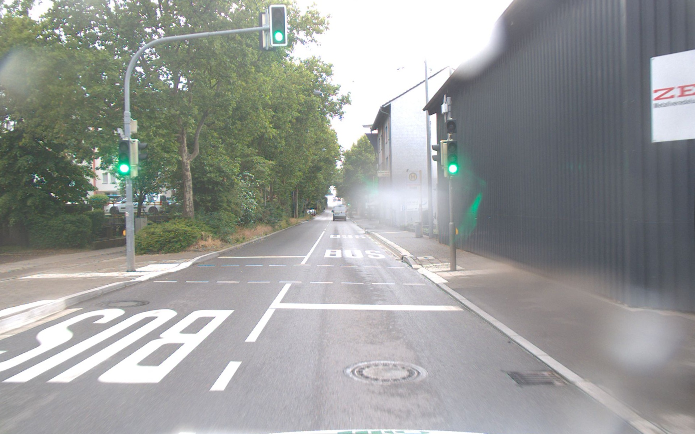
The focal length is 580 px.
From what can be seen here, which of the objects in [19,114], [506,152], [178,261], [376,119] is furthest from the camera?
[376,119]

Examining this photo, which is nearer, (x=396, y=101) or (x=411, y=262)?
(x=411, y=262)

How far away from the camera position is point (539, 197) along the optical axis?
13130 millimetres

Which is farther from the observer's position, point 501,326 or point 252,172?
point 252,172

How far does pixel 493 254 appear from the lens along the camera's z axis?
55.7 feet

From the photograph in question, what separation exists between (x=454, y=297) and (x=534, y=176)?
401 centimetres

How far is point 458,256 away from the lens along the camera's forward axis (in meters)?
18.4

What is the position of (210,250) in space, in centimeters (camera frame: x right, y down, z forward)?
(-530, 132, 2167)

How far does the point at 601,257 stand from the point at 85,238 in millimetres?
23705

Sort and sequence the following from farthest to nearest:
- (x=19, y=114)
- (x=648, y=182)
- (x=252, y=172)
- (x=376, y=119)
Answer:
(x=376, y=119) > (x=252, y=172) > (x=19, y=114) > (x=648, y=182)

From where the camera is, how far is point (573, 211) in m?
11.3

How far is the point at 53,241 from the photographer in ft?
85.3

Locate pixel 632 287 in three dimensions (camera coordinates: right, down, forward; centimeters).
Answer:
(433, 110, 904)

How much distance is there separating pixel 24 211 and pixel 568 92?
2365cm

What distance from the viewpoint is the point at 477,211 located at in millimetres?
18837

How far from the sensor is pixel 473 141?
1908 centimetres

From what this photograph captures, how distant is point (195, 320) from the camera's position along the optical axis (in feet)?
27.7

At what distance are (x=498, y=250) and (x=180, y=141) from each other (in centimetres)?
1406

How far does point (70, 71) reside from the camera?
19339 millimetres

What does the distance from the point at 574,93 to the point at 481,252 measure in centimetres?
821

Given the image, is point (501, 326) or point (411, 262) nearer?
point (501, 326)

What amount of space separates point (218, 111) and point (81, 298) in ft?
54.9

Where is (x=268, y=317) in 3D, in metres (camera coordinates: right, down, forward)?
(-1.25, 1.47, 8.68)
